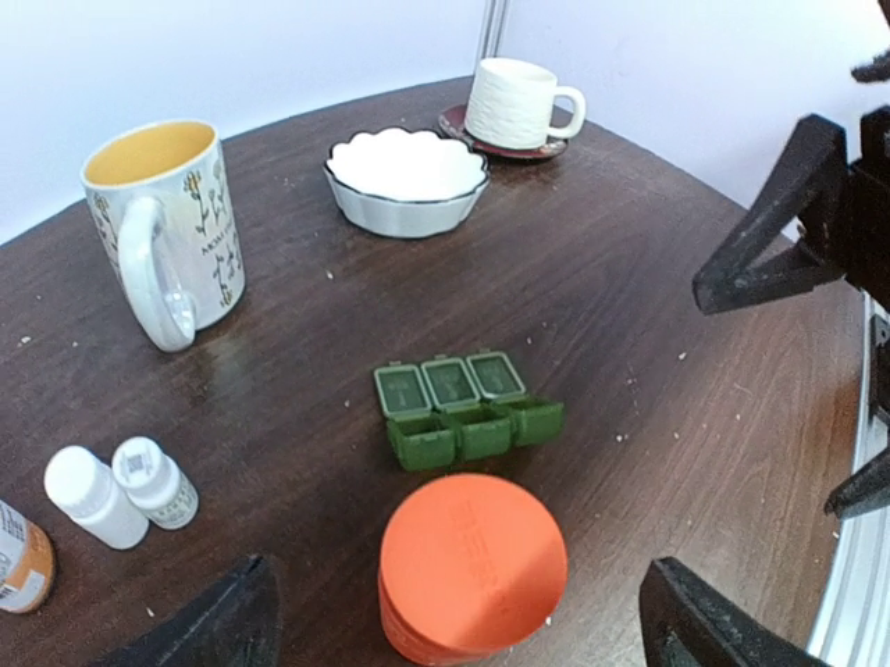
Compute the distance from the fingertips to the white bottle near (78, 482). Report lengths in mm. Digits only.

172

